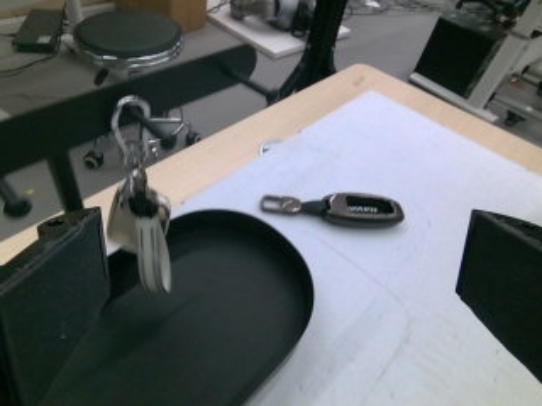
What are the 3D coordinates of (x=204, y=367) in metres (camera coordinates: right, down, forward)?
(-0.050, 0.124, 0.272)

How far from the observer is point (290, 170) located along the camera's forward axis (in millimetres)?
445

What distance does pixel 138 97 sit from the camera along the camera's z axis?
0.18m

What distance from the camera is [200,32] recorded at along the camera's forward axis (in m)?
2.15

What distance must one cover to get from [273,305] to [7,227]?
1.07m

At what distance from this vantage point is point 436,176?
19.02 inches

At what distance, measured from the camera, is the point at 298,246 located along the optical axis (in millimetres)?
368

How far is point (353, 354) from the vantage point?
0.989ft

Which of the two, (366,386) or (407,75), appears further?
(407,75)

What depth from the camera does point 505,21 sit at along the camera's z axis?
3023mm

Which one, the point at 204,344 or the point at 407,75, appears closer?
the point at 204,344

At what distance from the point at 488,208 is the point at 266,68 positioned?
171.8 centimetres

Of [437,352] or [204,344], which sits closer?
[204,344]

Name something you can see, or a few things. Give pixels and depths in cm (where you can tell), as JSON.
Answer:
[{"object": "black bar", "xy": [48, 127], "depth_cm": 15.4}, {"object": "silver carabiner clip", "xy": [126, 127]}, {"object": "black oval tray", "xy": [226, 313], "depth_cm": 30.4}]

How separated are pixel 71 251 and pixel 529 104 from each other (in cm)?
265.0

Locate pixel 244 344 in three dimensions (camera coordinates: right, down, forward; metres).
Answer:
(-0.021, 0.112, 0.290)

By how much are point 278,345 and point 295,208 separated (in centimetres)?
14.7

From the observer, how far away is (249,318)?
12.04 inches
